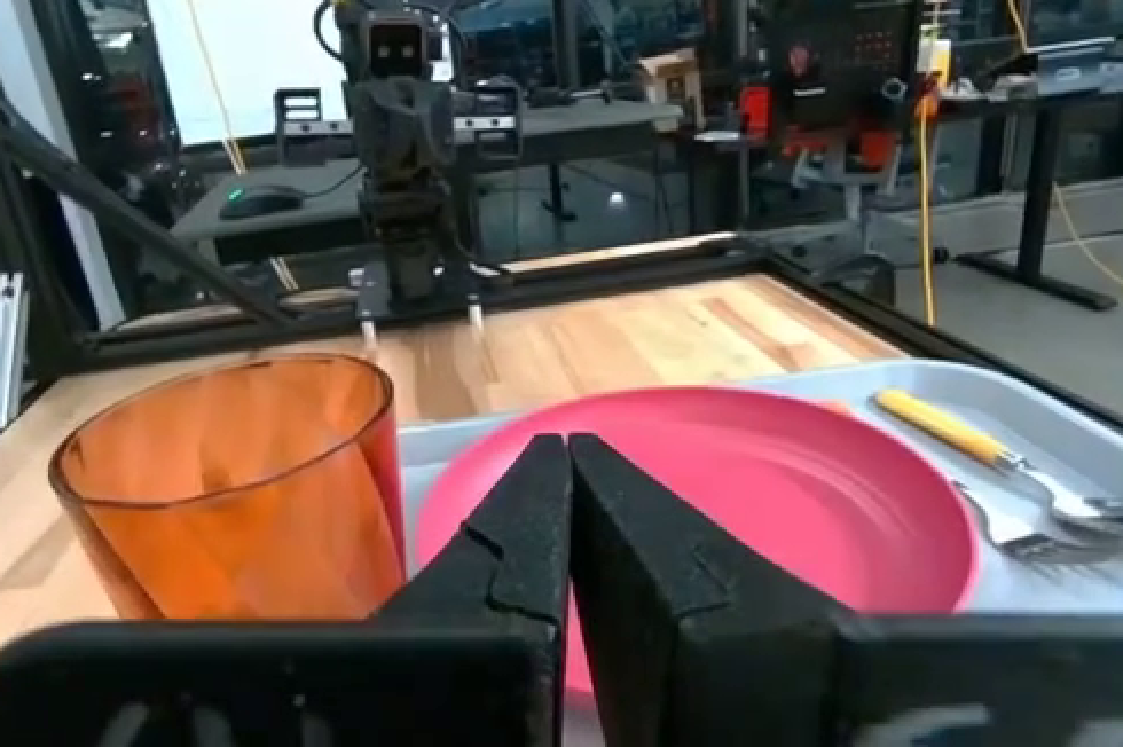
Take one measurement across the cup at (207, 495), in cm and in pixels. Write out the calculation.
Physical size ≈ 7.9 cm
Edge pixels: (65, 507), (398, 481)
Size in pixels = √((398 - 65)² + (507 - 481)²) = 334 px
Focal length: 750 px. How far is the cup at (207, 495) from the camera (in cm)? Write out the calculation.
Depth = focal length × physical size / size in pixels = 750 × 7.9 / 334 = 17.7 cm
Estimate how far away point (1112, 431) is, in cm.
39.4
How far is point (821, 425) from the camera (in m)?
0.42
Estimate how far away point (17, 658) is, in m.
0.04
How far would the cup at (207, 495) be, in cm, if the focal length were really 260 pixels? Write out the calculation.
Depth = focal length × physical size / size in pixels = 260 × 7.9 / 334 = 6.1 cm
